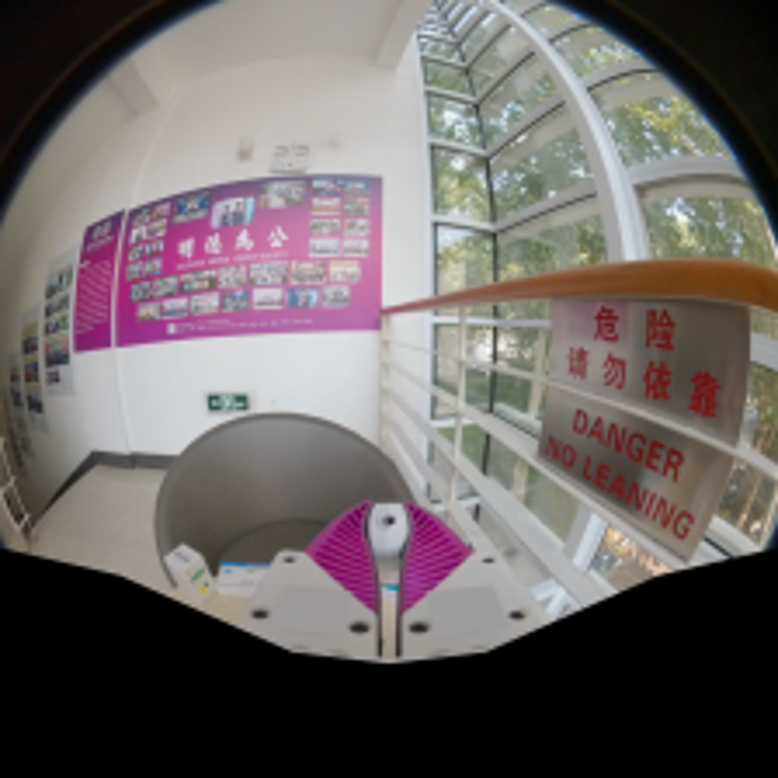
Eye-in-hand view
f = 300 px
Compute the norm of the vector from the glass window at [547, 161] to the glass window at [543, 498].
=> 233.8 cm.
